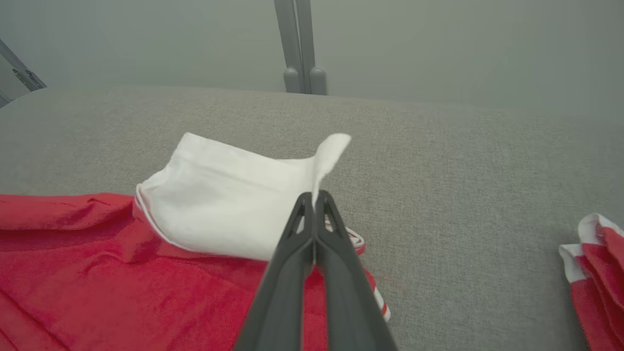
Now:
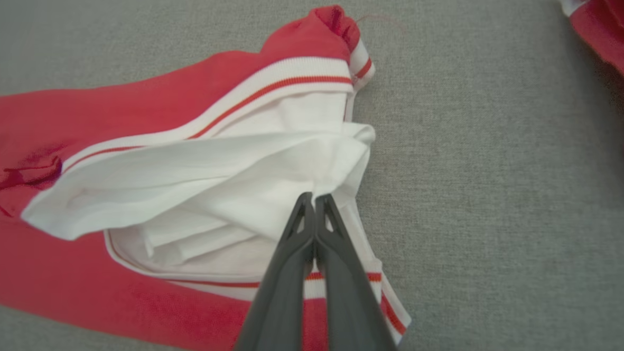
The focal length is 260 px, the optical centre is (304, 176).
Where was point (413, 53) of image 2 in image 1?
[429, 291]
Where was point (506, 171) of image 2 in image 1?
out of view
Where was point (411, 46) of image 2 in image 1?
[427, 282]
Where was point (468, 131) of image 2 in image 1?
out of view
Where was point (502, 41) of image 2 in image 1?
[509, 294]
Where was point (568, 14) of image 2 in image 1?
[569, 279]
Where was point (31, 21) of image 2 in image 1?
[95, 141]
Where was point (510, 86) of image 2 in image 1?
[513, 350]
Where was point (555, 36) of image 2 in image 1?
[557, 296]
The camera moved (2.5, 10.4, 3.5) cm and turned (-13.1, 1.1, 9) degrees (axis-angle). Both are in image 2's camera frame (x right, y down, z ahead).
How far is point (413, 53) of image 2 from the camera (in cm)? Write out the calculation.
Same point in image 1: (429, 291)
Lens distortion: small
Without the rotation = (429, 291) rotated by (13.1, -1.1, -9) degrees = (426, 206)
Shift in y = 206 - 53 = 153 px
Pixels from centre = 206 - 176 = 30 px
Depth = (focal length × move down - pixels from centre × move ahead) / shift = (260 × 10.4 - 30 × 3.5) / 153 = (2704 - 105) / 153 = 2599 / 153 = 17.0 cm
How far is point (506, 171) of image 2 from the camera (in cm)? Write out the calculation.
Same point in image 1: out of view, so can't triangulate
Depth by eye ≈ 13.2 cm
